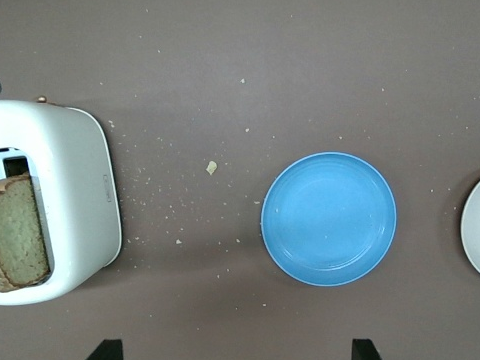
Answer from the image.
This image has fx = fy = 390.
Prompt: Is a leftward sweep from the image centre the one that risks meeting the toaster?
Response: yes

Prompt: To back off from the toaster, should the gripper head right or left in the camera's view?
Response: right

